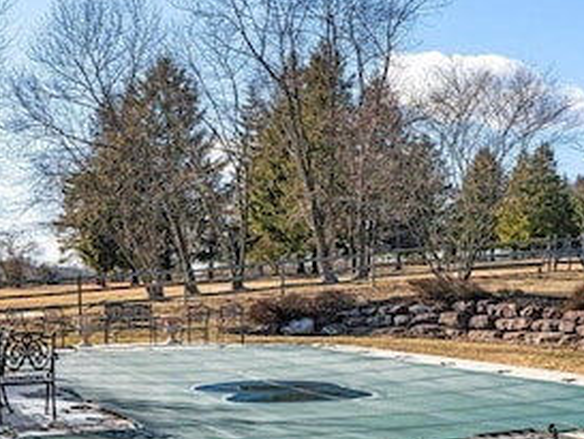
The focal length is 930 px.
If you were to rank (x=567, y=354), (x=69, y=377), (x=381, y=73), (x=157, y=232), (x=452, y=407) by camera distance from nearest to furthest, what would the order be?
(x=452, y=407) → (x=69, y=377) → (x=567, y=354) → (x=381, y=73) → (x=157, y=232)

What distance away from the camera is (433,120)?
21898mm

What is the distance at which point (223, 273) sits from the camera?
1303 inches

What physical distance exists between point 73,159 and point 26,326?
9051mm

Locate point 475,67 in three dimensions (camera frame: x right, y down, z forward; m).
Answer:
(4.34, -3.59, 21.73)

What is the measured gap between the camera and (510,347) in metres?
14.8

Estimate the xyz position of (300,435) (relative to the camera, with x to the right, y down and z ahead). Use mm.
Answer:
(73, 1725, 7440)

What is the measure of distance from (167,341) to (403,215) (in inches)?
262

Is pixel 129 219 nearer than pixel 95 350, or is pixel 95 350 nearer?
pixel 95 350

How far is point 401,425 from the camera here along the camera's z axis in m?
7.93

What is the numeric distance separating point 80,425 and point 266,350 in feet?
23.6

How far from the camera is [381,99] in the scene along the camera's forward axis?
76.8 ft

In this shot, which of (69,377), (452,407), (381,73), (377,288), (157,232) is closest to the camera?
(452,407)

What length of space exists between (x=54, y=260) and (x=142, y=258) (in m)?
12.6

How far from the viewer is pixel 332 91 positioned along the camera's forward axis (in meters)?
26.7

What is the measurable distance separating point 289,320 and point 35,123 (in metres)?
11.4

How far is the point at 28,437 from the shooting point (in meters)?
7.60

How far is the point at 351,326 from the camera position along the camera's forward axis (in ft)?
60.9

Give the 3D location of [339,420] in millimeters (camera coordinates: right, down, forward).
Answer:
(417, 1768, 8156)

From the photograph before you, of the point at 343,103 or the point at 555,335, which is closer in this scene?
the point at 555,335

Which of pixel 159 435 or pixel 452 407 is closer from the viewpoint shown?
pixel 159 435

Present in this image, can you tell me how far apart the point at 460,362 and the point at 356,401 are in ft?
11.9

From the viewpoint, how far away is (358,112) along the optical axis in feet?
76.2
